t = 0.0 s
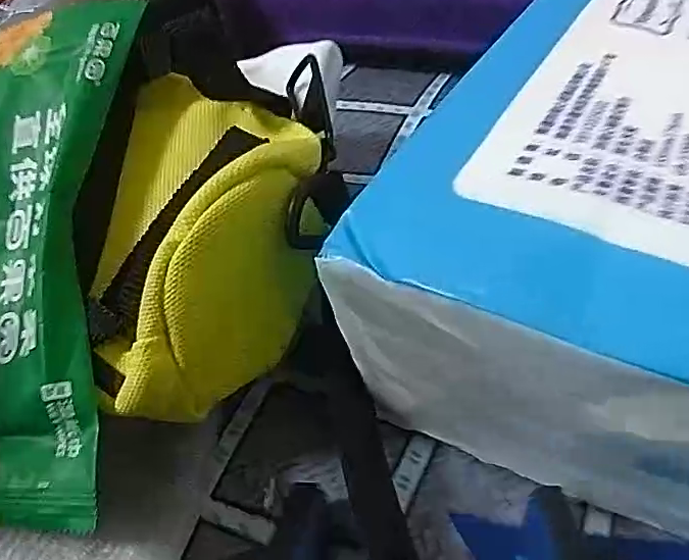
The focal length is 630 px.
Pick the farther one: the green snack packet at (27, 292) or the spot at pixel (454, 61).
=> Probably the spot at pixel (454, 61).
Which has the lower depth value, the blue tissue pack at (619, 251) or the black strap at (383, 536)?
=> The nearer one is the blue tissue pack.
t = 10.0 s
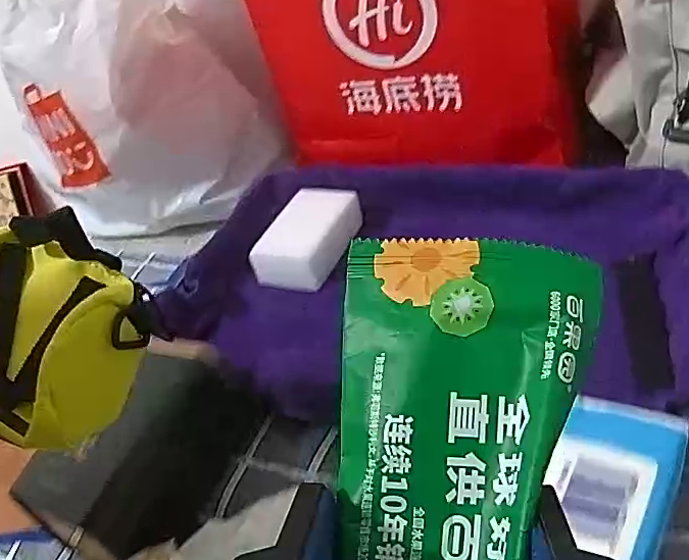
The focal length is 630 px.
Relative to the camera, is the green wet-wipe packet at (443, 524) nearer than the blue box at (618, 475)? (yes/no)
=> yes
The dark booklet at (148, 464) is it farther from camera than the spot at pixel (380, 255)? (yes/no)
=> yes
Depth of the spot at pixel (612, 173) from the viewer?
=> Roughly 39.5 centimeters.
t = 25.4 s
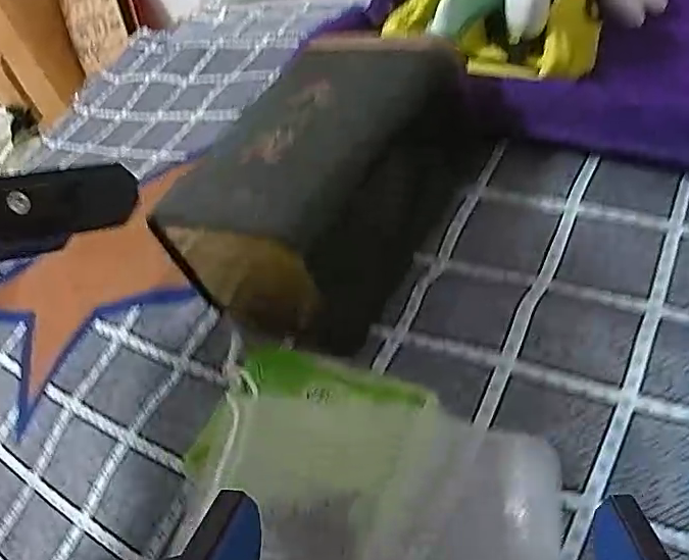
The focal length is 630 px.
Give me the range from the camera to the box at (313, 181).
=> It's 20.4 centimeters away.
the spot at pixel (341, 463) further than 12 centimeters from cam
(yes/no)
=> yes
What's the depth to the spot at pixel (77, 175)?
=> Roughly 16.0 centimeters from the viewpoint.
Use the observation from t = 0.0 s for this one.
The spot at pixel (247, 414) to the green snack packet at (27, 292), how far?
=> That's roughly 6.2 centimeters.
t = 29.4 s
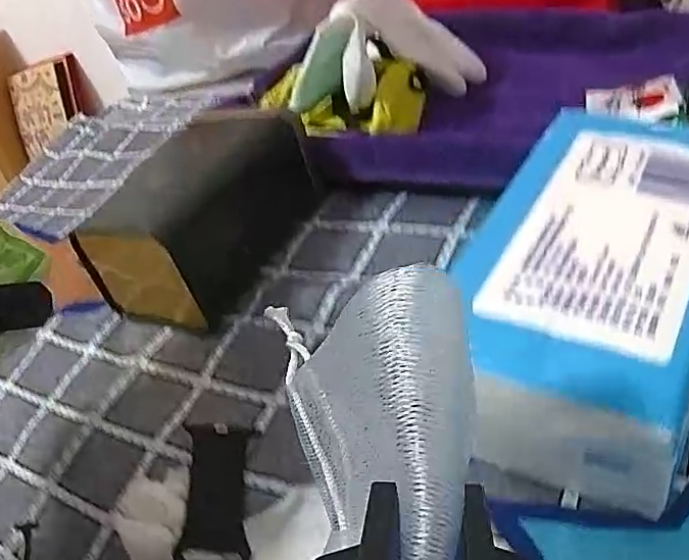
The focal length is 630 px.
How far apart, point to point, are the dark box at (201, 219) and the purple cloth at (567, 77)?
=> Approximately 28.4 centimeters.
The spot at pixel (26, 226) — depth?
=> Around 47.3 centimeters.
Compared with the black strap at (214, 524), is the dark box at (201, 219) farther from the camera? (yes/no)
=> yes
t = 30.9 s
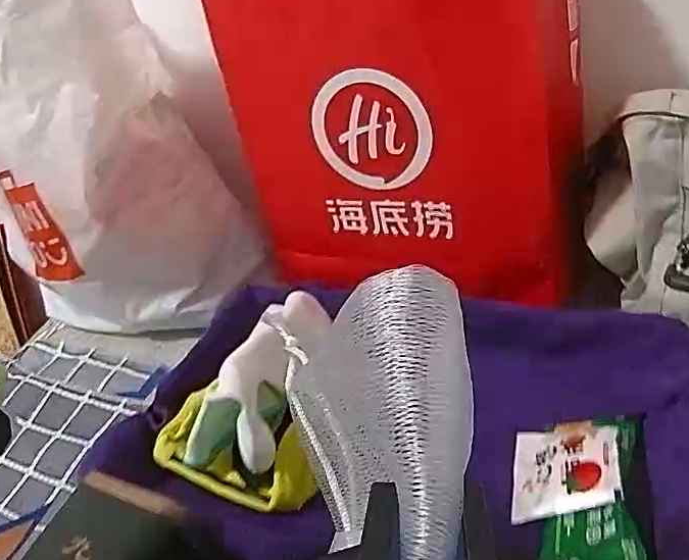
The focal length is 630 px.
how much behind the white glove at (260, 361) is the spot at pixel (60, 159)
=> It's 8.9 centimeters deeper.
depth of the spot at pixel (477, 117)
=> It's roughly 36.5 centimeters from the lens.
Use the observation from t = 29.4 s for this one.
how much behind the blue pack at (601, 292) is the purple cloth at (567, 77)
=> Approximately 23.4 centimeters.
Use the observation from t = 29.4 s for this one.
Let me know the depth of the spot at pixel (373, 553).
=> The camera is 8.7 centimeters from the spot at pixel (373, 553).
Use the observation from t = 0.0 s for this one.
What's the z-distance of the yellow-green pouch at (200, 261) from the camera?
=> Somewhere near 11.0 centimeters.
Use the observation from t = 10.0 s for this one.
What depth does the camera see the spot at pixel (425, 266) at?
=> It's roughly 11.4 centimeters from the lens.
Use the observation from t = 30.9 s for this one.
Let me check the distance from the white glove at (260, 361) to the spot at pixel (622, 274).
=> I get 25.2 centimeters.
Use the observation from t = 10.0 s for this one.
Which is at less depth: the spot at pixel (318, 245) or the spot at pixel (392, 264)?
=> That's the spot at pixel (392, 264).
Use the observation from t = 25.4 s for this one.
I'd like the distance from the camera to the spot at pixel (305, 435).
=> Estimated at 18.4 centimeters.
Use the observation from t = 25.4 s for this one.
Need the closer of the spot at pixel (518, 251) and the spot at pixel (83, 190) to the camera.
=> The nearer one is the spot at pixel (83, 190).
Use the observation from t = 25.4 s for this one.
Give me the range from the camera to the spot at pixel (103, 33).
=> Looks like 83.5 centimeters.
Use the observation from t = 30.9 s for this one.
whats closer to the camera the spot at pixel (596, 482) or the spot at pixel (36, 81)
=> The spot at pixel (596, 482), I think.
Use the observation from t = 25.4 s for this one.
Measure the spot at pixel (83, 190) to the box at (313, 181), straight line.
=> approx 7.5 centimeters
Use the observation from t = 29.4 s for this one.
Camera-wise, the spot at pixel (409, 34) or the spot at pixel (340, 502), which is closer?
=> I'd say the spot at pixel (340, 502).
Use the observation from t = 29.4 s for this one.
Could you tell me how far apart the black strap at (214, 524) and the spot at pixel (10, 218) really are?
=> About 39.7 centimeters apart.
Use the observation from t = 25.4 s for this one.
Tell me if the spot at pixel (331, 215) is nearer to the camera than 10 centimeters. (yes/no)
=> no
